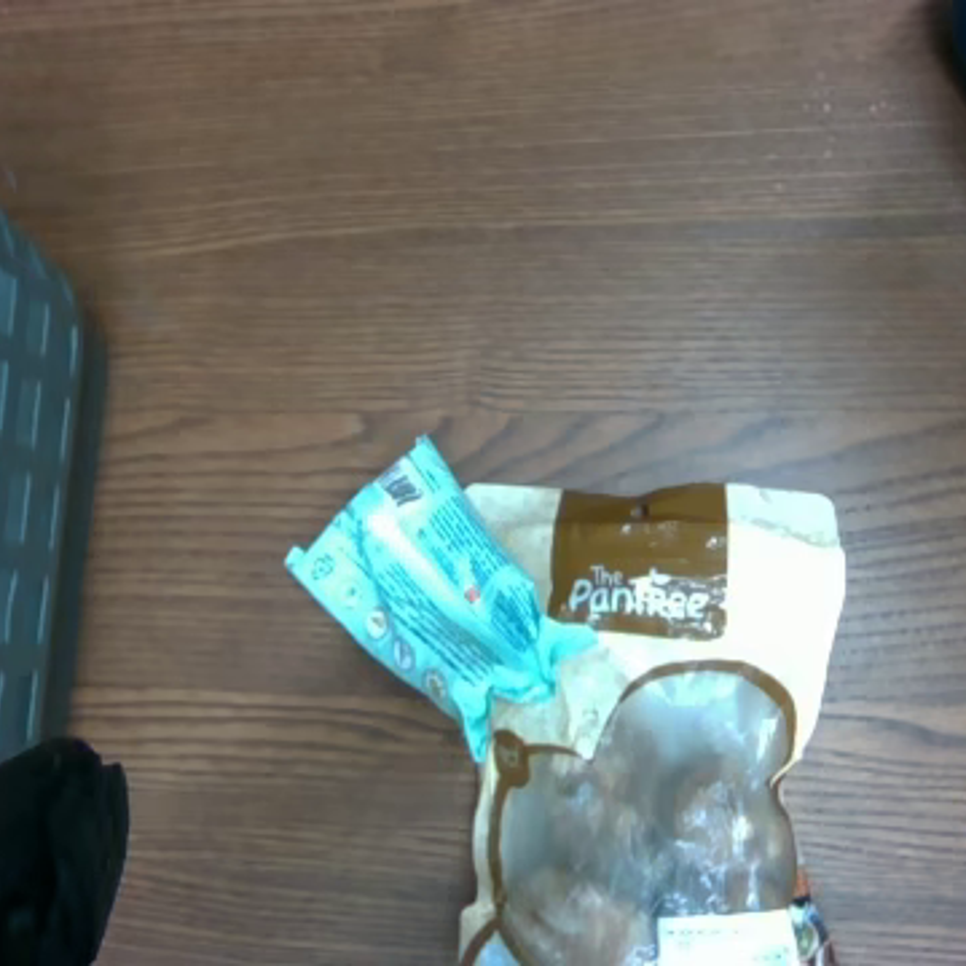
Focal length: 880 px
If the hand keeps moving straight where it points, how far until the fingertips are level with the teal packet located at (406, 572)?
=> I'd say 0.215 m.
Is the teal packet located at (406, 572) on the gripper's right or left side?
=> From what I can see, left.
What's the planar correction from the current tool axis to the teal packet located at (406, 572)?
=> It's 0.045 m to the left and 0.105 m down.
